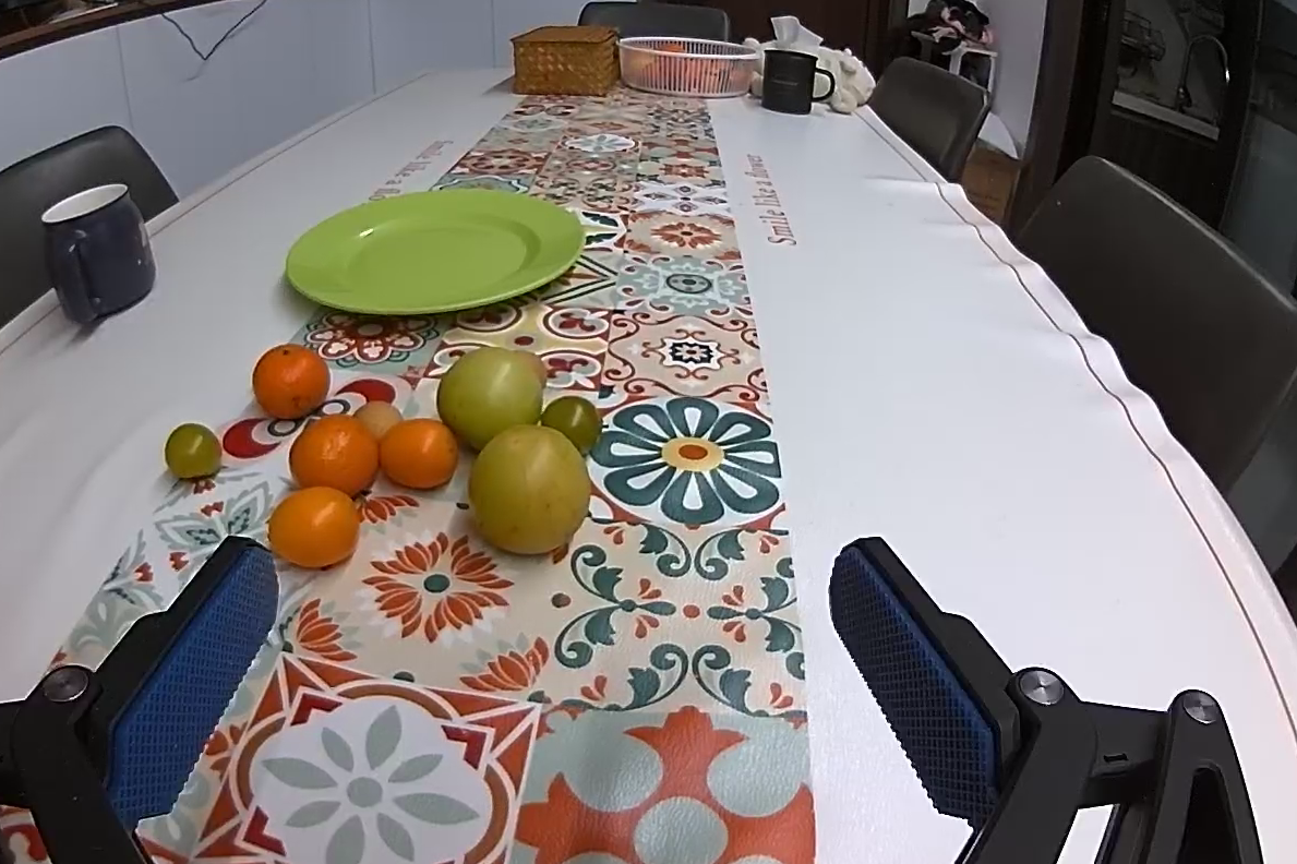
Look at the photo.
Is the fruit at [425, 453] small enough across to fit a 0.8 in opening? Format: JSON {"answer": false}
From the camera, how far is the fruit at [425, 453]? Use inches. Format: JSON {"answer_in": 11.2}
